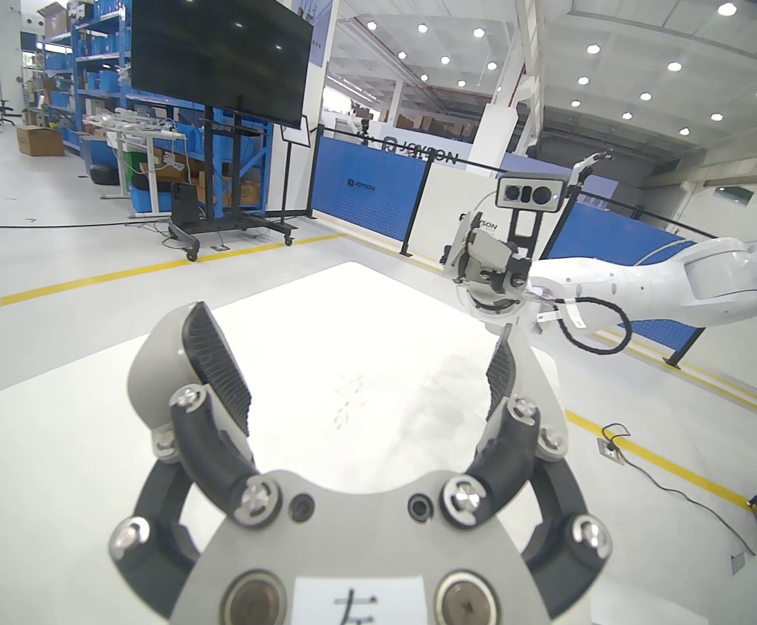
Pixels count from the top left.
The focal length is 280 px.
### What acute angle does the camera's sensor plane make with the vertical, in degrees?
28 degrees

